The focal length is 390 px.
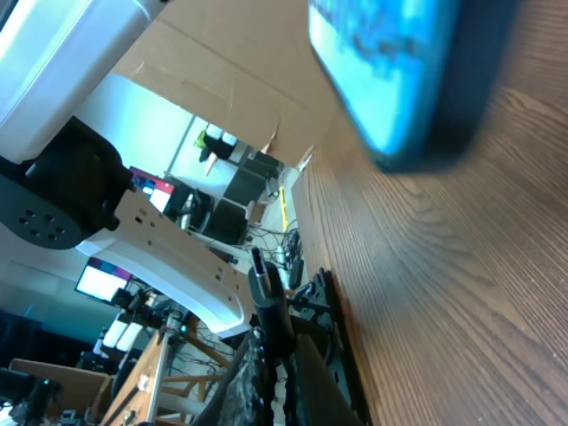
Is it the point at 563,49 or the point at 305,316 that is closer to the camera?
the point at 563,49

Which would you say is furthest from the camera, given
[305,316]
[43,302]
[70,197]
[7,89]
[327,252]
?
[43,302]

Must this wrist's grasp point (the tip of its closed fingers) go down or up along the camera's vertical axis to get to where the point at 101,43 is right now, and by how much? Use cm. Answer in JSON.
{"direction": "up", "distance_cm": 13.2}

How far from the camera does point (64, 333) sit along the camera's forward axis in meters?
4.514

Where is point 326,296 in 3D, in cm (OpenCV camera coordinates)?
(6.4, 12.6, 58.1)

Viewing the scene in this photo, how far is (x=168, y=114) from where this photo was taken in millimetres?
4037

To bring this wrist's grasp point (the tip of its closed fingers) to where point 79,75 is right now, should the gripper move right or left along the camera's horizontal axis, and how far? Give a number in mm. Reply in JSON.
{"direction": "left", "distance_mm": 126}

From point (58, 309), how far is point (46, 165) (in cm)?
495.6

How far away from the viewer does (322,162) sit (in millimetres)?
888

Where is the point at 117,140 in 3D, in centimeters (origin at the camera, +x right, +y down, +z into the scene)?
(-174.5, -76.6, 405.2)

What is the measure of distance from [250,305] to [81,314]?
4.830 metres

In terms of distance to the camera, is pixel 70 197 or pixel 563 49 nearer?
pixel 70 197

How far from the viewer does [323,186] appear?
824mm

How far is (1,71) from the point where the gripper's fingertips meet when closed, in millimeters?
256

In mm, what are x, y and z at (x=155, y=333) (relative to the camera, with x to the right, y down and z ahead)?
(-619, 580, 1862)

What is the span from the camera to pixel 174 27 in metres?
0.852

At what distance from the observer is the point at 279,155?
3.242ft

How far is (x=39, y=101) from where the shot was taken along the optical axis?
248 millimetres

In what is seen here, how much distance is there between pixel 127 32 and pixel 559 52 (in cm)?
43.1

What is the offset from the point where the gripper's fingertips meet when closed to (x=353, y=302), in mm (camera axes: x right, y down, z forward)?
(98, 94, 455)

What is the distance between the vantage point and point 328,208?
0.756 meters

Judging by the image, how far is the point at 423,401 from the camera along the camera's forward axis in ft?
1.225

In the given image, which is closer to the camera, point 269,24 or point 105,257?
point 105,257

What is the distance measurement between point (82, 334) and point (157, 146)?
242.2 cm

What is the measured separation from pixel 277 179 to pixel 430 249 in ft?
12.952

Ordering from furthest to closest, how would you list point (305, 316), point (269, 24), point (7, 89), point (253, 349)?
point (269, 24) > point (305, 316) > point (7, 89) > point (253, 349)

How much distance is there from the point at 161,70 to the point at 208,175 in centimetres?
343.2
